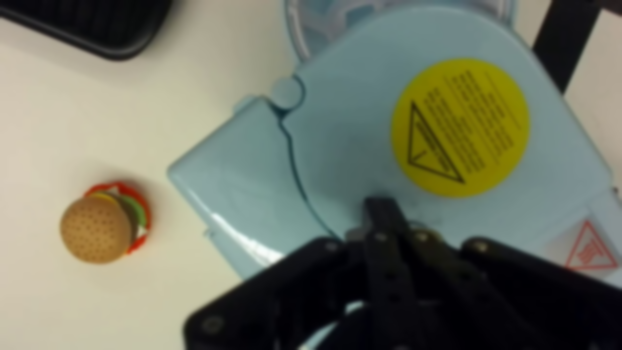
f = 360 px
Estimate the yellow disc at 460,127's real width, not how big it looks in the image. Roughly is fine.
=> 7 cm
